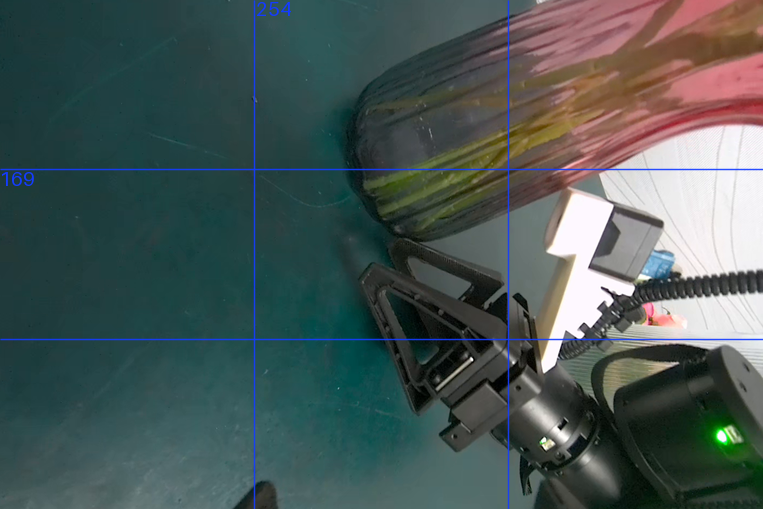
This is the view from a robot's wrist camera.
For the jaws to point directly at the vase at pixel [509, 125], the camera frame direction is up.
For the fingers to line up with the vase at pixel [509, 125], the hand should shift 49 millimetres right.
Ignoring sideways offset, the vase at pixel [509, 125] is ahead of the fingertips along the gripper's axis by 126 millimetres.
